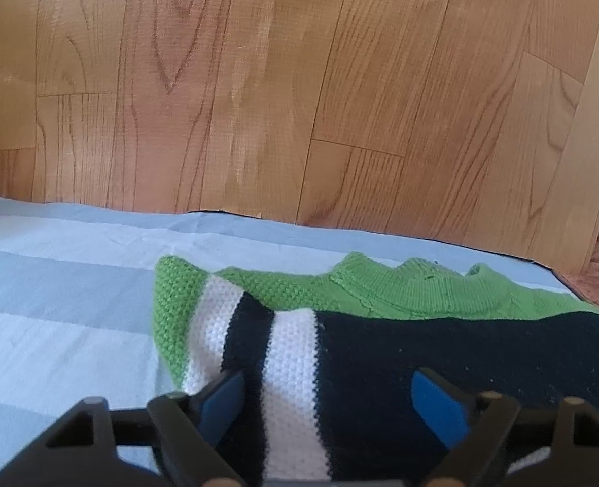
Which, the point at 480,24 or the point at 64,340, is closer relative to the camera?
the point at 64,340

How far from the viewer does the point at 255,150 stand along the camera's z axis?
305mm

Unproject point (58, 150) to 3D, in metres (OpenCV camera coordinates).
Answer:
(-0.216, -0.089, 0.281)

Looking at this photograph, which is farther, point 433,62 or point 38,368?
point 433,62

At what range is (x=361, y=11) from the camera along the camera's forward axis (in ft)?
0.837

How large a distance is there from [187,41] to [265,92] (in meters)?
0.078

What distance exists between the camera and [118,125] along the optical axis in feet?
0.926

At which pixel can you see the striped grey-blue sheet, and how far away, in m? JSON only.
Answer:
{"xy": [35, 303], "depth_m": 0.180}

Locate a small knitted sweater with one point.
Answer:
[374,340]

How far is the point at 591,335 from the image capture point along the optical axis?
7.89 inches

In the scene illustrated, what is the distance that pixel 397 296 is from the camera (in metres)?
0.227

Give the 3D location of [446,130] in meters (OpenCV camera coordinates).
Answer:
(0.126, -0.102, 0.304)

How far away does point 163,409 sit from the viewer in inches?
3.38

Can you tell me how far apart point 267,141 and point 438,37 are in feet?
0.556

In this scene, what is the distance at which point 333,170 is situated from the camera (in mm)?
318

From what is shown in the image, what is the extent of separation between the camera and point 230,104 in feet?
0.941

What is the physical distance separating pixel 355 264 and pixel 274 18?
0.652 ft

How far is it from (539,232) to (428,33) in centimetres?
23.6

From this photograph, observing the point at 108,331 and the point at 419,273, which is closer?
the point at 108,331

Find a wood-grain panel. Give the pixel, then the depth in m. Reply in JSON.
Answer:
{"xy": [273, 91], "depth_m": 0.285}
